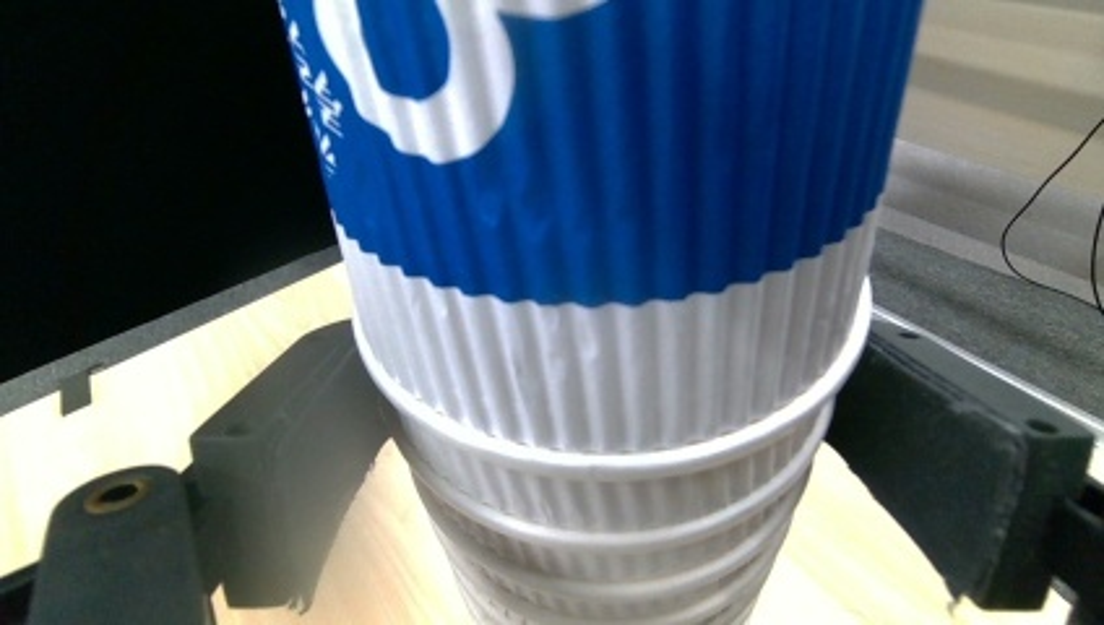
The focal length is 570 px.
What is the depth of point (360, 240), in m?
0.056
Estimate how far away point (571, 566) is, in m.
0.072
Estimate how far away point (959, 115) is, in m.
1.384
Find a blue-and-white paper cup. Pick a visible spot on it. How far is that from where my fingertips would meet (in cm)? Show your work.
Where the fingertips would meet: pixel (595, 344), depth ~ 11.2 cm
Blue-and-white paper cup: pixel (602, 162), depth ~ 4.3 cm
Ahead = object depth - fingertip depth = 4.3 - 11.2 = -6.9 cm
Right of the fingertips ~ -0.5 cm
Down from the fingertips ~ -1.8 cm
Distance = sqrt(ahead**2 + right**2 + down**2) = sqrt((-6.9)**2 + (-0.5)**2 + (-1.8)**2) = 7.1 cm
